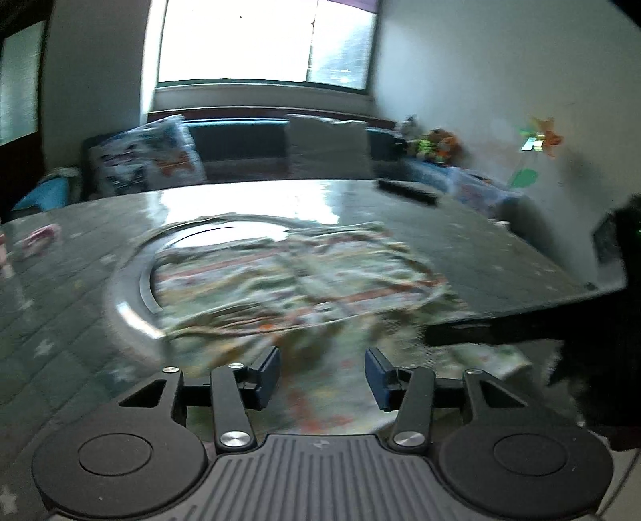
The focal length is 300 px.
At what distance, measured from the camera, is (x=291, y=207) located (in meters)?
0.52

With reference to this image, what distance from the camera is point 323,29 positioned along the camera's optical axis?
2127 mm

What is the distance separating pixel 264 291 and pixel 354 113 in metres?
2.88

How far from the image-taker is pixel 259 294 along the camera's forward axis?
0.30 meters

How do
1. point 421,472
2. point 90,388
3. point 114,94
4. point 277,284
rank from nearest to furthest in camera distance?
point 421,472 < point 90,388 < point 277,284 < point 114,94

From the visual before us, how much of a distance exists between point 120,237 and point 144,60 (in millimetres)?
1821

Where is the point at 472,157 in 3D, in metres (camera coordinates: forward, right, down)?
(1.753, 1.018, -0.855)

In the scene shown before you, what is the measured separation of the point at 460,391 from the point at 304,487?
0.221ft

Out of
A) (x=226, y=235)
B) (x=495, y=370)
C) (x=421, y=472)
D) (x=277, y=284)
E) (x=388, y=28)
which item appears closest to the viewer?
(x=421, y=472)

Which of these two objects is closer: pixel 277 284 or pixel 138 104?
pixel 277 284

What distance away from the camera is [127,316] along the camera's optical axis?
252mm

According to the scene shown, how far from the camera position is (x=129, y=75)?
4.119ft

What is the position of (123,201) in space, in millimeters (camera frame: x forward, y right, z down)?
(496, -412, -165)

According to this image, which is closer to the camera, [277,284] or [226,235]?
[277,284]

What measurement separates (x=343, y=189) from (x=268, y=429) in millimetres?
574

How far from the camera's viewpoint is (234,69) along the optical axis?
82.47 inches

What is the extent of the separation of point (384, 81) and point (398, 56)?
321mm

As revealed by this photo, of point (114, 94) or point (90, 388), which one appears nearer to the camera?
point (90, 388)

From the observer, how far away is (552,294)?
390 millimetres

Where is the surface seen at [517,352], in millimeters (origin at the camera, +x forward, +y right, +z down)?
(272, 212, 77)

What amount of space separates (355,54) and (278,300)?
3153 mm

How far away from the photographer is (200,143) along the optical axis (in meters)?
1.61

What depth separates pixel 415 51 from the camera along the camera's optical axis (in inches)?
75.19
